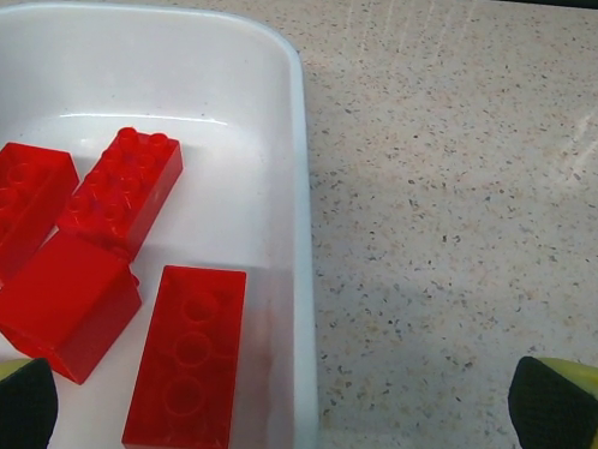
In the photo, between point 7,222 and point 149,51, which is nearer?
point 7,222

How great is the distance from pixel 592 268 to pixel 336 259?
0.405ft

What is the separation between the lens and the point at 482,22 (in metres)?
0.389

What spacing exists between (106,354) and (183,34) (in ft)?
0.518

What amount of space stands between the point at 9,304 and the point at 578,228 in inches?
10.21

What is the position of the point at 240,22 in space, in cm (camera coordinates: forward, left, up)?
(22.7, 2.9, 10.0)

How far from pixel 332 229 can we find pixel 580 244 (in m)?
0.125

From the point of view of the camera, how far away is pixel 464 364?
193mm

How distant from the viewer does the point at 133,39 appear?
9.22 inches

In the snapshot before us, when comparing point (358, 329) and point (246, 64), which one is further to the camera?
point (246, 64)

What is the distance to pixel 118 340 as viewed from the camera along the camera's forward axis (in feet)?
0.593

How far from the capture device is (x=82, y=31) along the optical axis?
0.747 feet

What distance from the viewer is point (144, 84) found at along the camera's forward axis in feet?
0.828

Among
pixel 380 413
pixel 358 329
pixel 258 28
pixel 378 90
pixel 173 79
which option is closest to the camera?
pixel 380 413

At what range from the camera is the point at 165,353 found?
0.158 meters

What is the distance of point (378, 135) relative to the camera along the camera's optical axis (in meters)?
0.281

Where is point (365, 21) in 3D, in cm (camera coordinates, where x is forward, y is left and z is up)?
(37.3, -5.3, 16.3)
